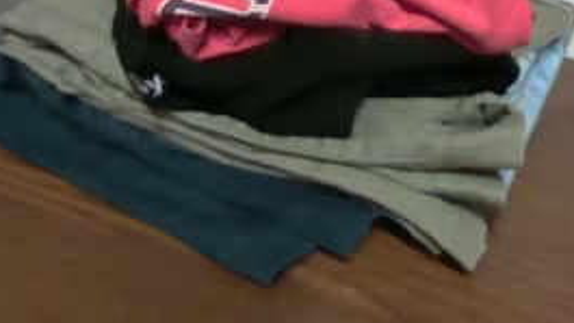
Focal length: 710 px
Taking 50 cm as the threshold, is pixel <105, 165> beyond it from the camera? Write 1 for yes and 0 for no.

0

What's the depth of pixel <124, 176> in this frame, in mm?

368

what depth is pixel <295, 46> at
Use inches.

13.6

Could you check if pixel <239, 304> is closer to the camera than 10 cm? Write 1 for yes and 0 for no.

0

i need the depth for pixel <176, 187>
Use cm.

36.2

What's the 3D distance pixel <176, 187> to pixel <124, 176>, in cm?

2.7

